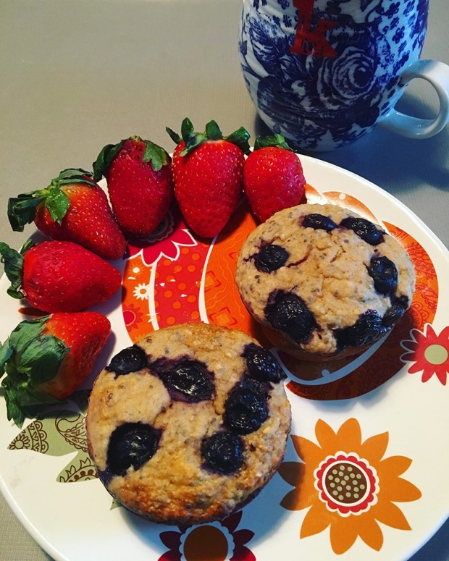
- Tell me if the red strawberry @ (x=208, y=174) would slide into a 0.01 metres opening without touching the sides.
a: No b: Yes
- a: No
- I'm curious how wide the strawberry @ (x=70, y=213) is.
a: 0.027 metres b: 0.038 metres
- a: 0.027 metres
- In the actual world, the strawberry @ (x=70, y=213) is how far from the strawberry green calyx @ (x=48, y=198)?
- 0.010 metres
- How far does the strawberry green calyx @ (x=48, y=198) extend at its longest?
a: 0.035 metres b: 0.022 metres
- a: 0.035 metres
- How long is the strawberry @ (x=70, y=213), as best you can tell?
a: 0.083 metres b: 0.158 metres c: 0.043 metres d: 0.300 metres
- c: 0.043 metres
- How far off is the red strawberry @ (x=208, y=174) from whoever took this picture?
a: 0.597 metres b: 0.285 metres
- b: 0.285 metres
